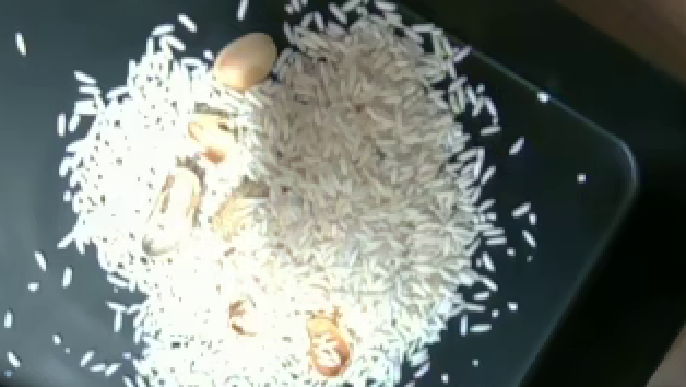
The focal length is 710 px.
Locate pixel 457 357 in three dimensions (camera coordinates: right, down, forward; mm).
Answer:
(37, 53, 227)

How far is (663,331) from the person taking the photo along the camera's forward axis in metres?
0.20

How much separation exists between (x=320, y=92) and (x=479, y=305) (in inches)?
3.27

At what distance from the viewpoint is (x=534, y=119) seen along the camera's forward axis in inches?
8.81

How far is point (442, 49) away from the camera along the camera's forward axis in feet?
0.71

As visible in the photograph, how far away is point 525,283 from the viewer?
0.748ft

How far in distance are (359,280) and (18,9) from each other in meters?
0.13

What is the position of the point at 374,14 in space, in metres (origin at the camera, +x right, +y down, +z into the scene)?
(0.009, -0.051, 0.214)

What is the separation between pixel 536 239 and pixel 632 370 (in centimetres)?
4.9

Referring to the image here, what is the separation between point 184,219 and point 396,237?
2.53 inches

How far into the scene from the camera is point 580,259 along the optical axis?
0.23 m

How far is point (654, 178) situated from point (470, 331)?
0.240 feet

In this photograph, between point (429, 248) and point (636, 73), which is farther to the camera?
point (429, 248)

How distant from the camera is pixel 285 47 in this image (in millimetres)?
211

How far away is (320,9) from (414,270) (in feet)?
0.27

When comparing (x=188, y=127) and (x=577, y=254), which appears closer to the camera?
(x=188, y=127)

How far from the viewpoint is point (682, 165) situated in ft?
0.70

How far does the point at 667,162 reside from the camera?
0.22m

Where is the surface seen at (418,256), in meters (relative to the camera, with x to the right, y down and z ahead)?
(0.023, 0.020, 0.220)

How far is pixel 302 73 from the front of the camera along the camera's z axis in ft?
0.69
